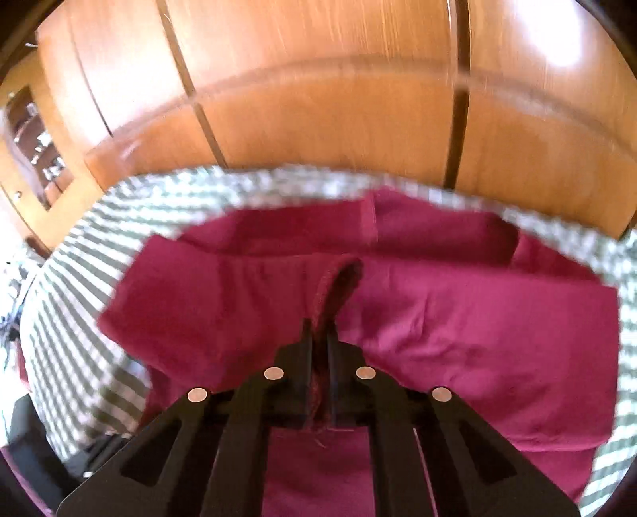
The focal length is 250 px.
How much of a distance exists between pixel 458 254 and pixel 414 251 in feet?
0.116

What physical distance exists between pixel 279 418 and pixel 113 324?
17.4 cm

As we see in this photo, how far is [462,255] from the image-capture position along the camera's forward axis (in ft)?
0.528

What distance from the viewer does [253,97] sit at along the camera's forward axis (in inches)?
11.53

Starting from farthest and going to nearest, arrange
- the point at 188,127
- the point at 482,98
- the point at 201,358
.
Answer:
the point at 188,127
the point at 482,98
the point at 201,358

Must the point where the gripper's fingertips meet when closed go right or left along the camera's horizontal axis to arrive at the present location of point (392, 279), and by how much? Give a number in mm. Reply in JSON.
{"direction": "right", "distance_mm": 42}

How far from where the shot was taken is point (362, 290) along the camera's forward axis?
0.142 meters

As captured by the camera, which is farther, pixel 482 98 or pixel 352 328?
pixel 482 98

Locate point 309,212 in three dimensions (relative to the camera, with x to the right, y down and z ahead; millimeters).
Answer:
(-9, -43, 213)

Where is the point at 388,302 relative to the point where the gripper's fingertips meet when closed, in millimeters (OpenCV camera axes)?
(38, -13, 9)

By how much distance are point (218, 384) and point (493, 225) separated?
0.235m

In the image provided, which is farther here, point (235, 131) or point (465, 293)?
point (235, 131)

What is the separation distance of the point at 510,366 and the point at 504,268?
6.7 cm

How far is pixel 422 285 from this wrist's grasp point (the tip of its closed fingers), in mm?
65

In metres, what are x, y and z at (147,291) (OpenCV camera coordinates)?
(-0.140, 0.024, 0.164)

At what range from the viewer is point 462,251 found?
16.4 cm

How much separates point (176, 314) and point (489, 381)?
8.30 inches

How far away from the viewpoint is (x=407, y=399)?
0.206ft

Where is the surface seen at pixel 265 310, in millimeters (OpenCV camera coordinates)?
(-35, 30, 151)

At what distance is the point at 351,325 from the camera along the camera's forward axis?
0.133 m

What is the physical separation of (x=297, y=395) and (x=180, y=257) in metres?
0.172

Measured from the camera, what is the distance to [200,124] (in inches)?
13.96

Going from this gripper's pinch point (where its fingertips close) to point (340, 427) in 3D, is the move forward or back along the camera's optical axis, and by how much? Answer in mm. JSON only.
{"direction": "back", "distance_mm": 67}

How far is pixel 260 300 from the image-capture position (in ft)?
0.511

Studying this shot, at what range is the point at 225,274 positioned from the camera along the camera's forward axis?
174 mm

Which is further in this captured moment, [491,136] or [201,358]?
[491,136]

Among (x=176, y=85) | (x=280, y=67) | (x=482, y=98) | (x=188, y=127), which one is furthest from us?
(x=188, y=127)
